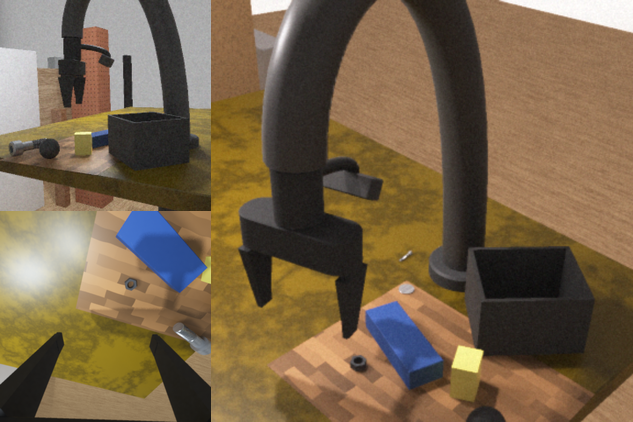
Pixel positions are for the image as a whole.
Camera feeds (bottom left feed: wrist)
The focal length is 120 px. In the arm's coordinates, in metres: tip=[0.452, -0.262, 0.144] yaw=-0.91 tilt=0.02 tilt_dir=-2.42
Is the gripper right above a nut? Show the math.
Nut: at (130, 287)
Going straight down, the gripper lands at: (107, 307)
Error right in the image ~ 0.037 m
Error up in the image ~ 0.036 m
Image right, in the arm's axes = (cos(yaw), sin(yaw)) = (cos(-0.91), sin(-0.91)) = (0.614, -0.790)
Image up, in the arm's axes = (-sin(yaw), cos(yaw)) = (0.790, 0.614)
Move = error right * image right + error up * image up = 0.037 * (0.614, -0.790) + 0.036 * (0.790, 0.614) = (0.051, -0.007) m
Goal = tip + move = (0.452, -0.262) + (0.051, -0.007) = (0.503, -0.269) m
Length of the move = sqrt(0.051**2 + (-0.007)**2) = 0.051 m
Lined up (within 0.02 m)? 0.051 >= 0.02, so no
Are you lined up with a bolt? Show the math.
Bolt: at (193, 339)
Going straight down, the gripper lands at: (107, 307)
Error right in the image ~ 0.153 m
Error up in the image ~ -0.048 m
Image right, in the arm's axes = (cos(yaw), sin(yaw)) = (cos(-0.91), sin(-0.91)) = (0.614, -0.790)
Image up, in the arm's axes = (-sin(yaw), cos(yaw)) = (0.790, 0.614)
Move = error right * image right + error up * image up = 0.153 * (0.614, -0.790) + (-0.048) * (0.790, 0.614) = (0.056, -0.150) m
Goal = tip + move = (0.452, -0.262) + (0.056, -0.150) = (0.508, -0.412) m
Length of the move = sqrt(0.056**2 + (-0.150)**2) = 0.160 m
Lined up (within 0.02 m)? 0.160 >= 0.02, so no
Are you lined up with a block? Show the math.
Block: at (161, 248)
Going straight down, the gripper lands at: (107, 307)
Error right in the image ~ 0.062 m
Error up in the image ~ 0.088 m
Image right, in the arm's axes = (cos(yaw), sin(yaw)) = (cos(-0.91), sin(-0.91)) = (0.614, -0.790)
Image up, in the arm's axes = (-sin(yaw), cos(yaw)) = (0.790, 0.614)
Move = error right * image right + error up * image up = 0.062 * (0.614, -0.790) + 0.088 * (0.790, 0.614) = (0.108, 0.005) m
Goal = tip + move = (0.452, -0.262) + (0.108, 0.005) = (0.560, -0.257) m
Length of the move = sqrt(0.108**2 + 0.005**2) = 0.108 m
Lined up (within 0.02 m)? 0.108 >= 0.02, so no
